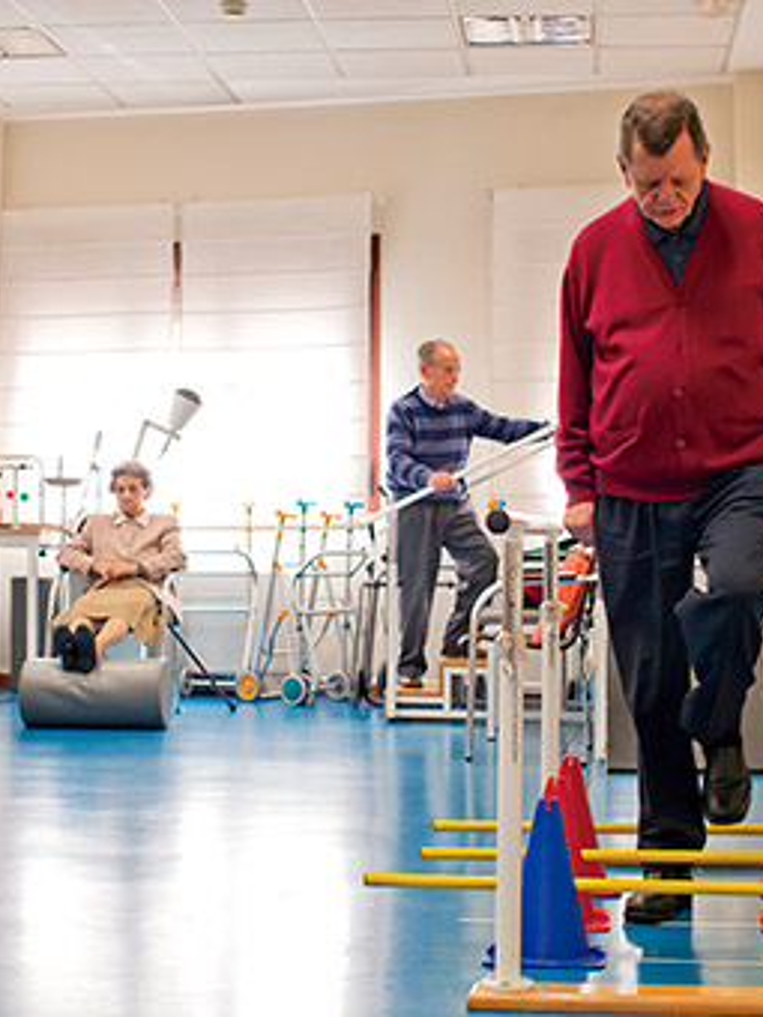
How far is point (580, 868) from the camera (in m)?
3.12
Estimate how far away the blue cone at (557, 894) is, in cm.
276.4
